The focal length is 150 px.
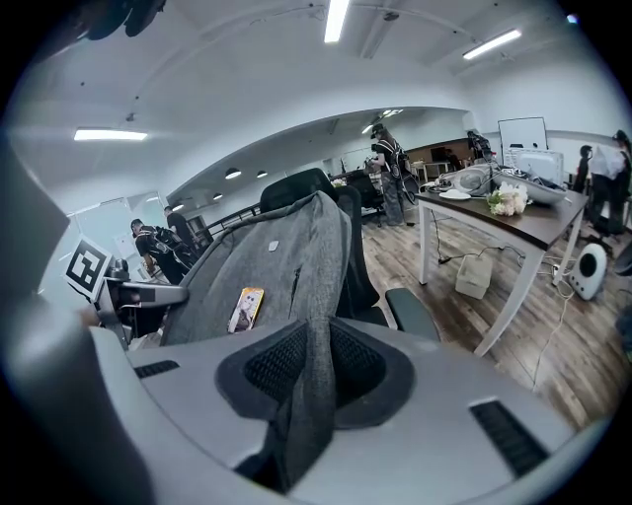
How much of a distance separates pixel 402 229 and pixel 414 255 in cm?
82.9

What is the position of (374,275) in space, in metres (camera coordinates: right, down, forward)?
(0.599, 0.293, 1.519)

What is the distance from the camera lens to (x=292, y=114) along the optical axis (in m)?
2.35

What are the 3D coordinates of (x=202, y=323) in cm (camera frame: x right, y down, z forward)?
(-15.1, 9.8, 15.4)

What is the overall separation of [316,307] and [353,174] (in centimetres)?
317.8

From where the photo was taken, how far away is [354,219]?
0.64 metres

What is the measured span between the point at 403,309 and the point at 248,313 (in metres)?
0.39

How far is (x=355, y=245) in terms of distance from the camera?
2.106ft

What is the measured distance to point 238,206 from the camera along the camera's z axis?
454.3 cm

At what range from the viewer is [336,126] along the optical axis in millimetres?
3806

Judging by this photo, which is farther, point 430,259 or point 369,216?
point 369,216

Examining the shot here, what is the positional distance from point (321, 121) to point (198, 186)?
422.3cm

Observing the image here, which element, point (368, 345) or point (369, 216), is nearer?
point (368, 345)

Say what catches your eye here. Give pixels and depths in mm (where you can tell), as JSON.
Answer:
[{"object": "chair armrest", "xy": [416, 314], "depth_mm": 333}, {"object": "bag", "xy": [287, 265]}, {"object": "table", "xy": [504, 222]}, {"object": "white box", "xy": [475, 274]}]

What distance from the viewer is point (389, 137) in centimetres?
177.7

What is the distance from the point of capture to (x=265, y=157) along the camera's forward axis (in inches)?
156.14

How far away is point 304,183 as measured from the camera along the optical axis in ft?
2.02

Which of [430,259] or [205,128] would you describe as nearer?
[430,259]
